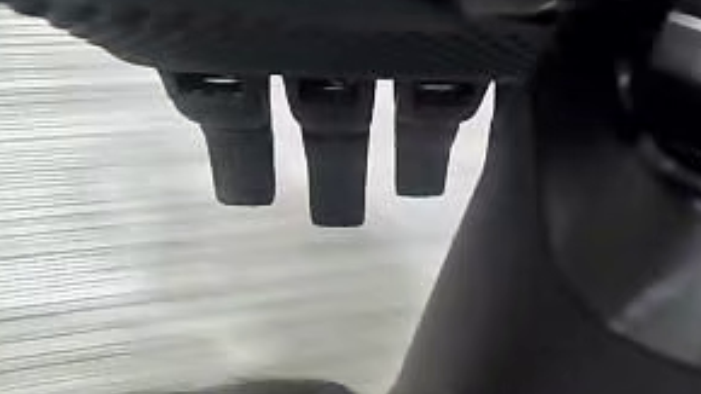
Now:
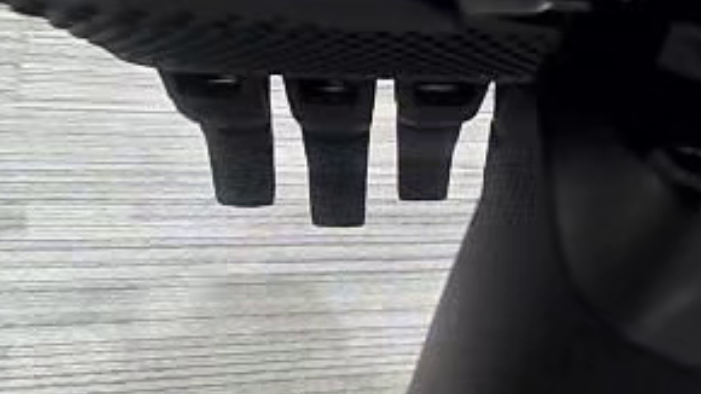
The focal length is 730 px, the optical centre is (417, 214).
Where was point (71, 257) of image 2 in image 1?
out of view
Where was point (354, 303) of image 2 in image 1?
hidden
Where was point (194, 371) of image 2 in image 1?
hidden
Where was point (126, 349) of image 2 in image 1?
hidden
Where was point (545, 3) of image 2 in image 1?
on the gripper
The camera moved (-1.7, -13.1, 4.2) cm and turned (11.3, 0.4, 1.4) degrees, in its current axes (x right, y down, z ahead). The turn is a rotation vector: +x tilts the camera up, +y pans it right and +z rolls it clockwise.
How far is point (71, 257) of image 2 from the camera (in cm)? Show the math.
In image 1: out of view, so can't triangulate
Depth by eye ≈ 58.7 cm
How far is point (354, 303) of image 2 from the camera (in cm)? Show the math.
In image 1: hidden, so can't triangulate
Depth by eye ≈ 61.8 cm
